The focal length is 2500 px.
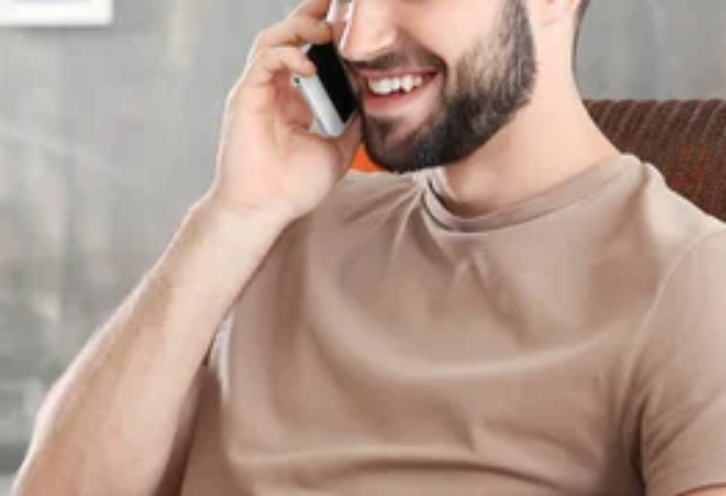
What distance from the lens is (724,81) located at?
6462 mm

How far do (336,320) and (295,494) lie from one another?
0.43 ft

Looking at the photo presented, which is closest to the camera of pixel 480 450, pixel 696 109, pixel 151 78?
pixel 480 450

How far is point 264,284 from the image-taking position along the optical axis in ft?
5.80

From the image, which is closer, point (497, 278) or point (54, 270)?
point (497, 278)

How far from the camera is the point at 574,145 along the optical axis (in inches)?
67.7

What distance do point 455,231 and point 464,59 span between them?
0.12 meters

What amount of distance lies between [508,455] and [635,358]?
4.0 inches

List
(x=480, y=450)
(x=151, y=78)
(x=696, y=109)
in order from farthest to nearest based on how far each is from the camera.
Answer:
(x=151, y=78)
(x=696, y=109)
(x=480, y=450)

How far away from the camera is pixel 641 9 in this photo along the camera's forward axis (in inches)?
253

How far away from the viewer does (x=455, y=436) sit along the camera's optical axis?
5.18 feet

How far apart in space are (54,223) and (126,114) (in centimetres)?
33

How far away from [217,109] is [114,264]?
1.56 feet

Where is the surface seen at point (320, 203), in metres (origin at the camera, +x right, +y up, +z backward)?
(-0.03, 0.03, -1.80)

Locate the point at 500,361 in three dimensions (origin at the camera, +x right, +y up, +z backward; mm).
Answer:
(86, -72, -1583)

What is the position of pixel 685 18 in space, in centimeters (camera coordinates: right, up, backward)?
(82, 59, -644)

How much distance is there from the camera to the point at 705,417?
146 cm

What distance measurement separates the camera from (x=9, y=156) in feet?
20.8

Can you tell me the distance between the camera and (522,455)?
5.10 feet

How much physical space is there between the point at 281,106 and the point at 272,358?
0.66ft

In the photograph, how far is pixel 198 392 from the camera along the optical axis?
1.77m

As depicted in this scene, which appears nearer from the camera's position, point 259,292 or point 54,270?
point 259,292

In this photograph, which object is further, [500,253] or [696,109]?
[696,109]
